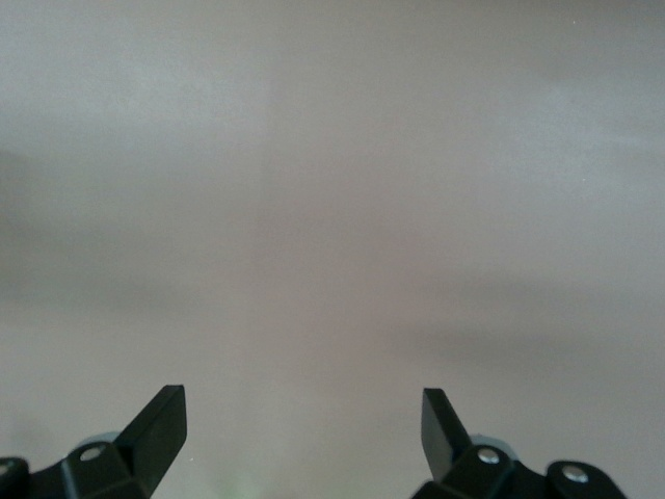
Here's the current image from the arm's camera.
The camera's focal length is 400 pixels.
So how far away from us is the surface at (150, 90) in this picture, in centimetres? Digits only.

52.2

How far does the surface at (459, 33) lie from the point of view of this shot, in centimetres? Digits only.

49.6

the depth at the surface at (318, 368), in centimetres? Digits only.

58.6

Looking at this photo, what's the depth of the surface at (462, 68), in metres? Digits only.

0.503

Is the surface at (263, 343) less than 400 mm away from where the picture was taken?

no

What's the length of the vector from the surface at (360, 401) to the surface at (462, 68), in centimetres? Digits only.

47.9

